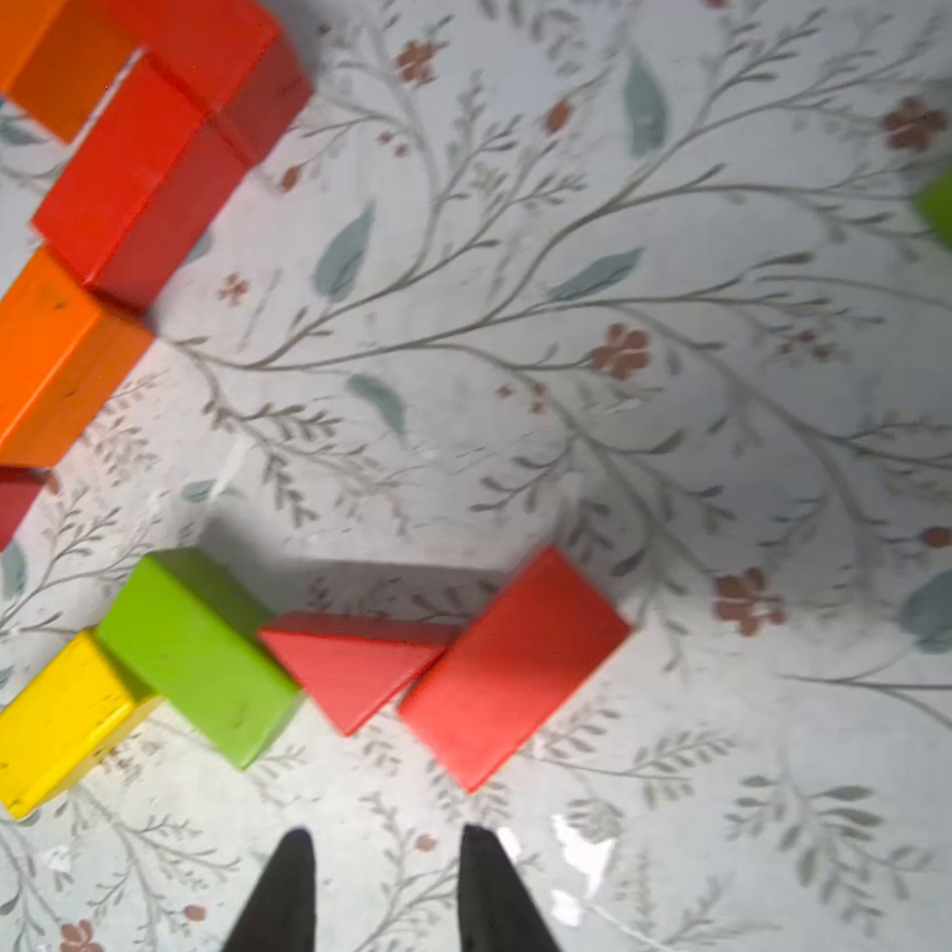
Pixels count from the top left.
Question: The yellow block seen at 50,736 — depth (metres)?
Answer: Depth: 0.188 m.

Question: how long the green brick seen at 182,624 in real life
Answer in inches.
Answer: It comes to about 2.4 in.

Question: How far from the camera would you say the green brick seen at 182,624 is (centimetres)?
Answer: Roughly 17.7 cm from the viewpoint.

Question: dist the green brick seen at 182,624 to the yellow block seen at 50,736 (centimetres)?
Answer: 5.7 cm or so.

